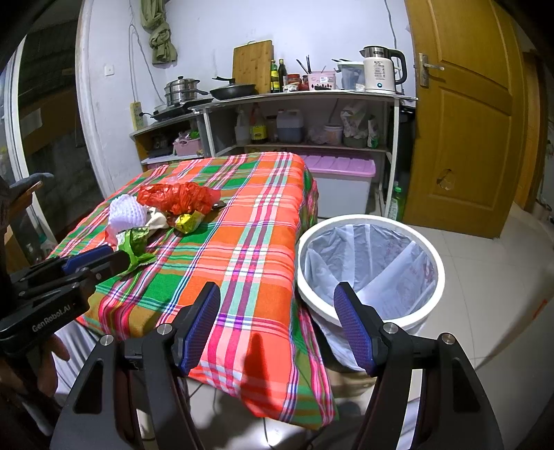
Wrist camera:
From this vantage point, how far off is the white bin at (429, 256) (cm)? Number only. 28.2
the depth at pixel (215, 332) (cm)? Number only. 17.7
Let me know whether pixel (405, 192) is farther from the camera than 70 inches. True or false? false
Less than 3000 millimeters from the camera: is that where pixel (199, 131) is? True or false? true
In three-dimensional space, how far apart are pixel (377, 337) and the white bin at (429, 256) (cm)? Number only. 30.3
